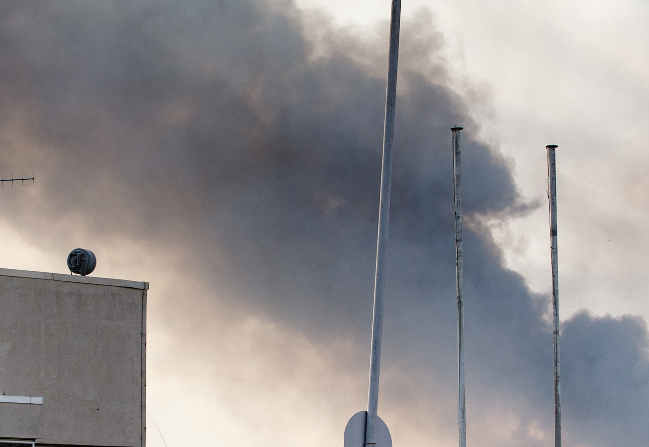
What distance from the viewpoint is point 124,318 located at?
43.9 m

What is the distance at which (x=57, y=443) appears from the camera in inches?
1634

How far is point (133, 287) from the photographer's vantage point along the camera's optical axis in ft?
146

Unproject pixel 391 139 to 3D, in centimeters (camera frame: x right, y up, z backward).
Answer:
(67, 84, -1669)

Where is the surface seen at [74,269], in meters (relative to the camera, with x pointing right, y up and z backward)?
(-7.44, -1.37, -48.94)

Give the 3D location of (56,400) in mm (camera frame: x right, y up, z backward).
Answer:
(-6886, -4562, -42088)

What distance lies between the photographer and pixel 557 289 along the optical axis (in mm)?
44080

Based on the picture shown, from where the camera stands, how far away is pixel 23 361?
42215 mm

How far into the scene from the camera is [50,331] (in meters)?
42.9

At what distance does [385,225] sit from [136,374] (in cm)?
2805

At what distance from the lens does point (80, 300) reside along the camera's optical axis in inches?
1717

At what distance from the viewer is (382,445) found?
1572cm

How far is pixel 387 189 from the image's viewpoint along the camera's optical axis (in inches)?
650
